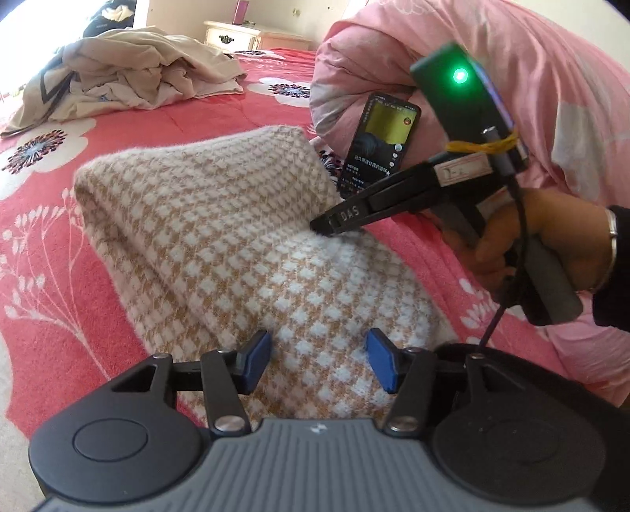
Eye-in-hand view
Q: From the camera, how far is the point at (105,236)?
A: 16.0 centimetres
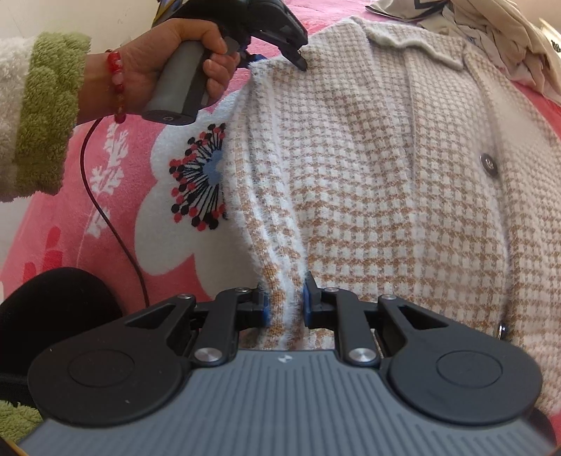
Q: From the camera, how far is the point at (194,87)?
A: 17.9 centimetres
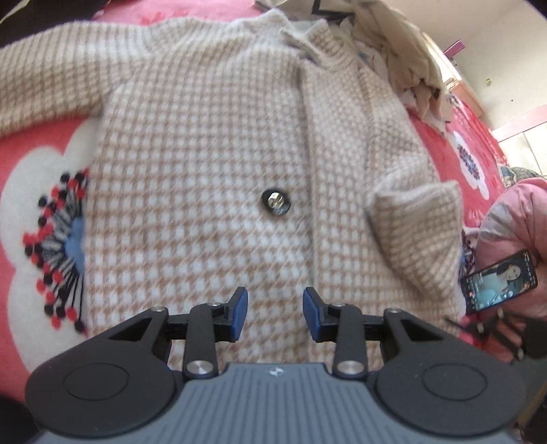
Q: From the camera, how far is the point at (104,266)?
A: 15.2 centimetres
